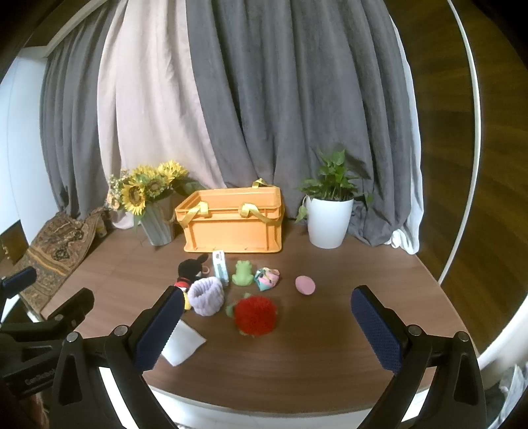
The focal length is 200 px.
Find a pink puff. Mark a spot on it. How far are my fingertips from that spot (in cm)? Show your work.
Where the fingertips would meet: at (268, 282), depth ~ 12.9 cm
Pink puff: at (305, 284), depth ~ 41.1 cm
Ahead = object depth - fingertip depth = 41.1 - 12.9 = 28.2 cm
Right of the fingertips ~ 7.9 cm
Down from the fingertips ~ 8.6 cm
Total distance = sqrt(ahead**2 + right**2 + down**2) = sqrt(28.2**2 + 7.9**2 + 8.6**2) = 30.5 cm
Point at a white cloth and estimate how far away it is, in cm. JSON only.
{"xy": [181, 342], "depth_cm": 30.4}
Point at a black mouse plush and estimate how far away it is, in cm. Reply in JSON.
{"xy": [189, 271], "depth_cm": 43.4}
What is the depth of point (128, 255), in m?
0.56
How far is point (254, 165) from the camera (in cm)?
64.8
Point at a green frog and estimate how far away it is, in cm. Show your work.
Pixel: (242, 271)
Opposite edges: (242, 260), (242, 286)
Size in the image = 286 - 260 = 26 px
Physical size ~ 5.9 cm
Depth = focal length * physical size / size in the image = 200 * 5.9 / 26 = 45.4 cm
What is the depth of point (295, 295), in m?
0.42
